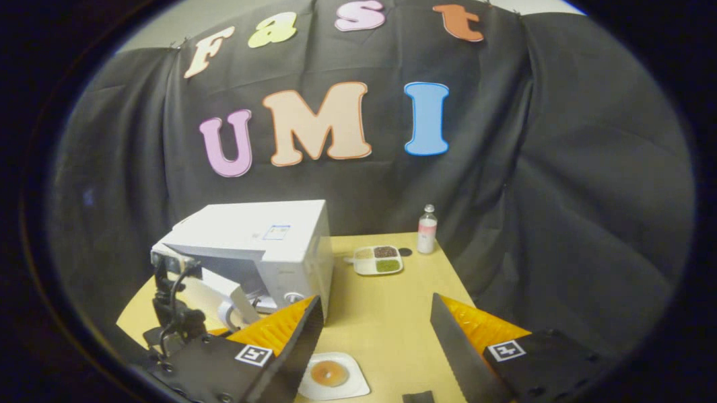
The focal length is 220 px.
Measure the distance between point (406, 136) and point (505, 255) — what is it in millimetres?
719

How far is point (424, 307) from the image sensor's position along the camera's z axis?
0.462 m

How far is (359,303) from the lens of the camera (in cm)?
50.7

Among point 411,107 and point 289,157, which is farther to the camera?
point 289,157

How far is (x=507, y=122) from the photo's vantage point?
24.61 inches

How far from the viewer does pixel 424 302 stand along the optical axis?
48.1cm

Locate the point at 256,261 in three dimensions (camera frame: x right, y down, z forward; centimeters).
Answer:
(-20.5, 13.2, 37.9)

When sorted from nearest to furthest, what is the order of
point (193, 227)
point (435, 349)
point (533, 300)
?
point (435, 349)
point (193, 227)
point (533, 300)

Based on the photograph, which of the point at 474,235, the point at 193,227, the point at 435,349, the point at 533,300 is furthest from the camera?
the point at 474,235

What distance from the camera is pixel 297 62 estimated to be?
1.950 ft

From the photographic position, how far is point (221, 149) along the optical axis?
28.33 inches

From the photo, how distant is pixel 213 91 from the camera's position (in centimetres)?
61.8

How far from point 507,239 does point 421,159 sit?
1.780 feet

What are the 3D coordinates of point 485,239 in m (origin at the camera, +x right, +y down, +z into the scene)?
(0.555, 0.188, 0.811)

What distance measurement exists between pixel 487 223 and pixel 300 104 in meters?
0.913

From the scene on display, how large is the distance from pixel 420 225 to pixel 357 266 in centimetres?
25.5

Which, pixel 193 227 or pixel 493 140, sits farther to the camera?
pixel 493 140

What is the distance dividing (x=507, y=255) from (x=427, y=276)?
47.7 centimetres

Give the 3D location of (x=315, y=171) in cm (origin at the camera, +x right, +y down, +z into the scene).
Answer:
(-15.6, -12.1, 75.7)

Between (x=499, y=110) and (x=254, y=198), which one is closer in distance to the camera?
(x=499, y=110)

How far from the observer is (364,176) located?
760mm

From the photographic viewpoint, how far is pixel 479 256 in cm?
83.0

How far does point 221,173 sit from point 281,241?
600 mm
